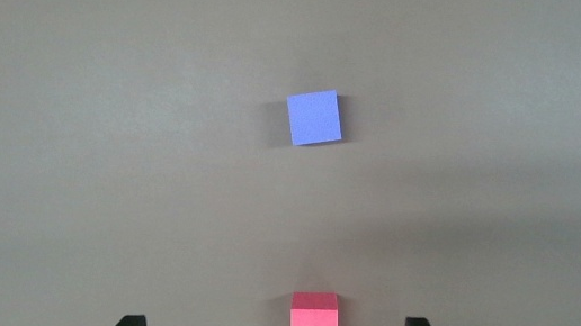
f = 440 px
In camera coordinates, the pinkish-red cube at x=313, y=323 has a depth of 55.9 cm.
The purple-blue cube at x=313, y=118 measures 6.0 cm across.
The purple-blue cube at x=313, y=118 has a depth from the camera of 53.3 cm.
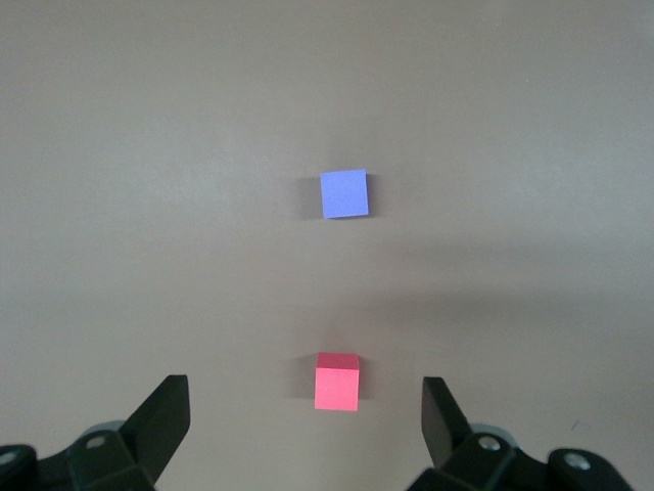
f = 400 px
In camera coordinates, the pinkish-red cube at x=337, y=381 has a depth of 55.7 cm.
The pinkish-red cube at x=337, y=381 measures 6.2 cm across.
The purple-blue cube at x=345, y=194 has a depth from the camera of 53.0 cm.
